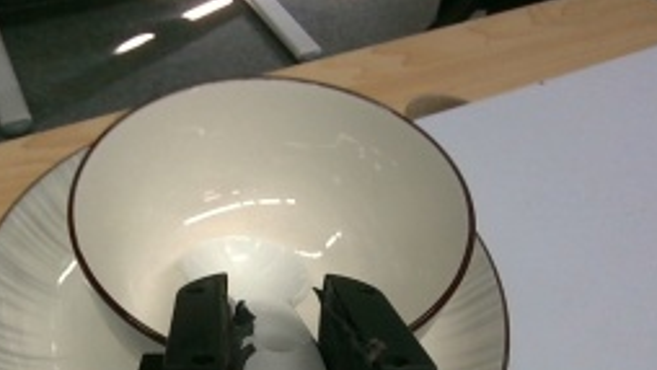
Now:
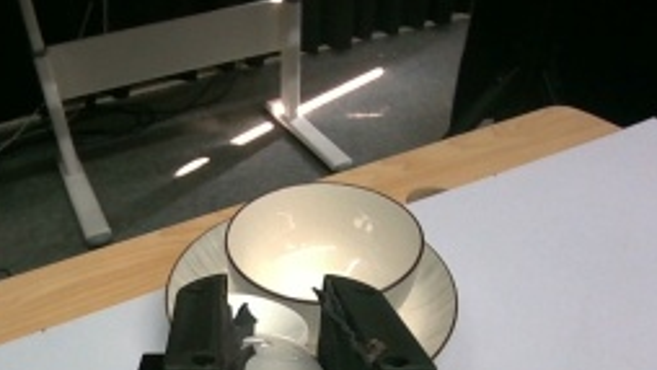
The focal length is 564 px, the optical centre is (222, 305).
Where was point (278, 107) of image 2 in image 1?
out of view
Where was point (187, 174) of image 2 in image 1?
[128, 52]
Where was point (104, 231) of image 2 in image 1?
[24, 117]
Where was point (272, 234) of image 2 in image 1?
[180, 173]
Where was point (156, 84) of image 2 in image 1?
out of view
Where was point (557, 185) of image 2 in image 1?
[633, 106]
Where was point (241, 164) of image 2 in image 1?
[193, 44]
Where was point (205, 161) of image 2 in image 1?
[150, 38]
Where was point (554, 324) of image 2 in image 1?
[644, 355]
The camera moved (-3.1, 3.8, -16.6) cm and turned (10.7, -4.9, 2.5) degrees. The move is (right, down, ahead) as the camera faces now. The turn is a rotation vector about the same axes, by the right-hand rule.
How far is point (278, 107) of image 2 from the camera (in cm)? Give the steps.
Same point in image 1: out of view, so can't triangulate
Depth: about 196.5 cm
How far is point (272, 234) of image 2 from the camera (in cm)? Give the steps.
Same point in image 1: (180, 173)
Lens distortion: small
Corrected for the turn = (180, 173) rotated by (-10.7, 4.9, -2.5) degrees = (226, 282)
Parallax in y = 282 - 234 = 48 px
Pixels from centre = 282 - 305 = -23 px
Depth = (focal length * move down - pixels from centre * move ahead) / parallax = (564 * 3.8 - (-23) * (-16.6)) / 48 = (2143.2 - 381.8) / 48 = 1761.4 / 48 = 36.7 cm
